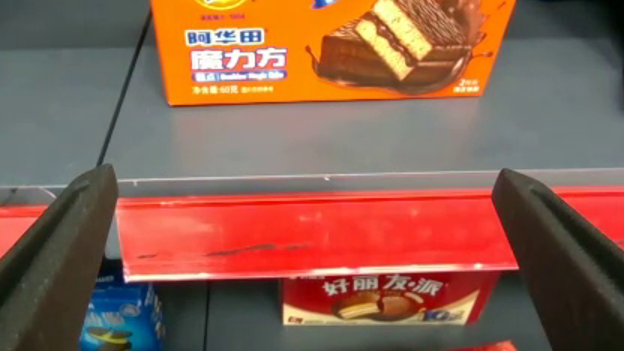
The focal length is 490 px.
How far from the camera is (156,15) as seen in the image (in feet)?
0.760

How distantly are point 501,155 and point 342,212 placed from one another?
0.091 m

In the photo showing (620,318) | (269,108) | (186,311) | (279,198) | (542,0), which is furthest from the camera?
(186,311)

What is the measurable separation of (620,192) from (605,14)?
213 millimetres

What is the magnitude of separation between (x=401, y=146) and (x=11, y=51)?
0.262 meters

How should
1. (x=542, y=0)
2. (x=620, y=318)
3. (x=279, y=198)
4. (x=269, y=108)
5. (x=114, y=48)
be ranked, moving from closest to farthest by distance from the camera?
(x=620, y=318) → (x=279, y=198) → (x=269, y=108) → (x=114, y=48) → (x=542, y=0)

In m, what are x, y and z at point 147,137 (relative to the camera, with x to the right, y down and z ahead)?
(-0.087, -0.020, 0.254)

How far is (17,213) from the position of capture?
0.218 m

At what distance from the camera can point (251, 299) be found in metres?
0.652

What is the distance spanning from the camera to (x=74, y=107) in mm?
272

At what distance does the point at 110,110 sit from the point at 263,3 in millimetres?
107

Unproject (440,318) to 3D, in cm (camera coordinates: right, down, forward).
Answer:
(16.6, 18.8, 64.4)

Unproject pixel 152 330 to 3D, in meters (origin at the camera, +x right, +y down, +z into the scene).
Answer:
(-0.181, 0.177, 0.536)

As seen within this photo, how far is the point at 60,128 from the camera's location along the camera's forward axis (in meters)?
0.258

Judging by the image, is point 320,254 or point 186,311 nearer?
point 320,254

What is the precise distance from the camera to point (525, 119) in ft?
0.941

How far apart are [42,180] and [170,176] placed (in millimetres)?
61

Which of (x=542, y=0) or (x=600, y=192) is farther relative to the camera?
(x=542, y=0)

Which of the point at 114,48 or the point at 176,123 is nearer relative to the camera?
the point at 176,123

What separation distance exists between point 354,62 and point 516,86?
111mm

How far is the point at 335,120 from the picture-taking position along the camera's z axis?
276mm

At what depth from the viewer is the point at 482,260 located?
0.252m

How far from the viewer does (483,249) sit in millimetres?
250
